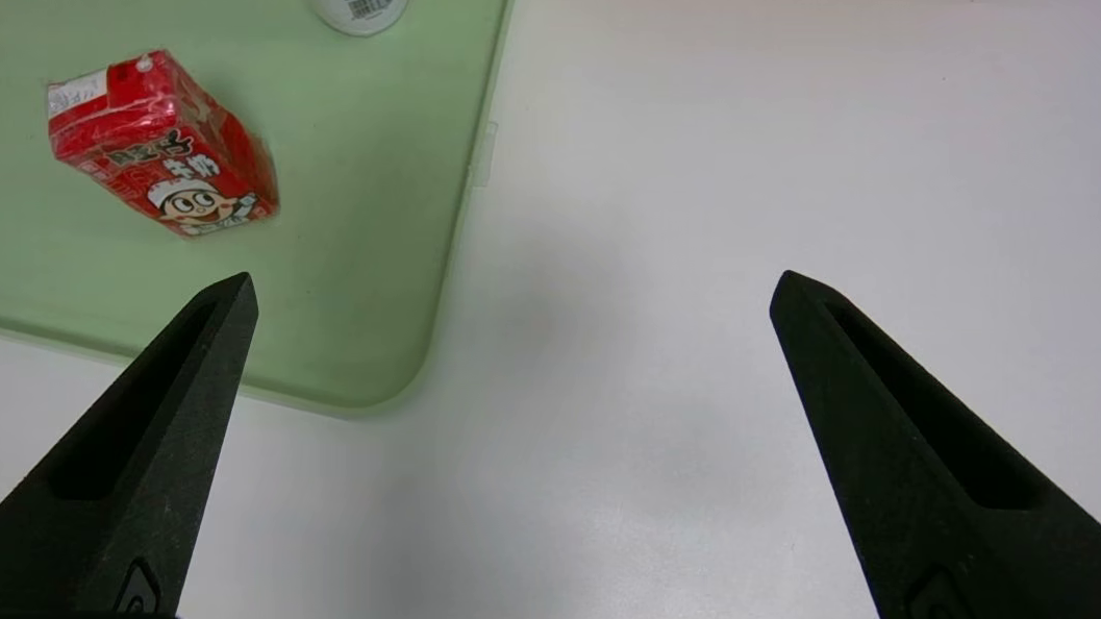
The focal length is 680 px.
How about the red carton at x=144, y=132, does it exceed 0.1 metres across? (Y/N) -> N
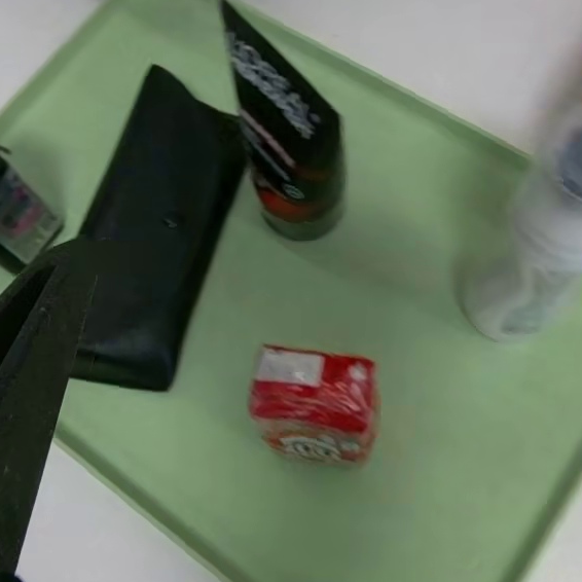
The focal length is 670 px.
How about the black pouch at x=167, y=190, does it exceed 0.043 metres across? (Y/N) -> Y
